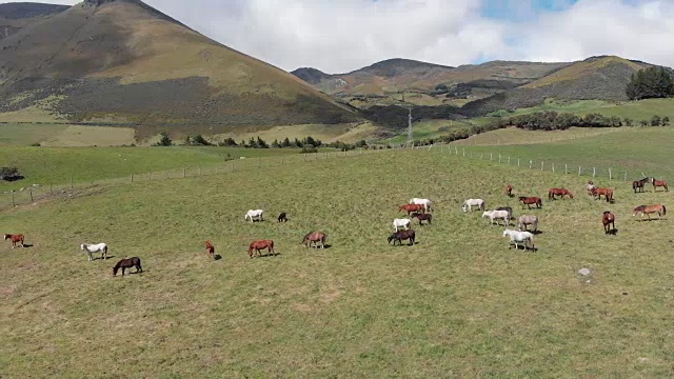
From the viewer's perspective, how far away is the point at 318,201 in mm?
44125

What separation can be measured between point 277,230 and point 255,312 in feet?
48.5

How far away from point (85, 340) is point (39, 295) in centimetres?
764

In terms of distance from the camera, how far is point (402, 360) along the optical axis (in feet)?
58.0

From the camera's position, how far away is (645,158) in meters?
60.1

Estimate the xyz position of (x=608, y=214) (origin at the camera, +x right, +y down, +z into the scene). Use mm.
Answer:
(16340, 1491, 29969)

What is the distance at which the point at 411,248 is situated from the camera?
99.9ft

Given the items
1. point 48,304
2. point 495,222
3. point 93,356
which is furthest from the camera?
point 495,222

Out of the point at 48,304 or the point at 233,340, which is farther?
the point at 48,304

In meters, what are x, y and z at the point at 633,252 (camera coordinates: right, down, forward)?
(15.45, 3.27, 25.92)

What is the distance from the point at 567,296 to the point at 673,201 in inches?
826

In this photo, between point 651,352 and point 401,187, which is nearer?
point 651,352

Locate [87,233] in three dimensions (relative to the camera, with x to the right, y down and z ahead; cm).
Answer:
(-1948, 342, 3891)

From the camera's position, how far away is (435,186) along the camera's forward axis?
4650 cm

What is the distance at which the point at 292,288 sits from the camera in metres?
25.2

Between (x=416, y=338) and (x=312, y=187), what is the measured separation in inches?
1225

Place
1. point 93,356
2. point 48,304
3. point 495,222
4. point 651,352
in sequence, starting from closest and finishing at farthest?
point 651,352 → point 93,356 → point 48,304 → point 495,222

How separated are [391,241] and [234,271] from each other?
34.0 ft

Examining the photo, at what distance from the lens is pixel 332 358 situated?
18.3 metres

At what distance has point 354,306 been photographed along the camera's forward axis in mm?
22422

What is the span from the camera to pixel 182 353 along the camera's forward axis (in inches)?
766

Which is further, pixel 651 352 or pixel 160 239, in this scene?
pixel 160 239

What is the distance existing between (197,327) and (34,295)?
37.1ft
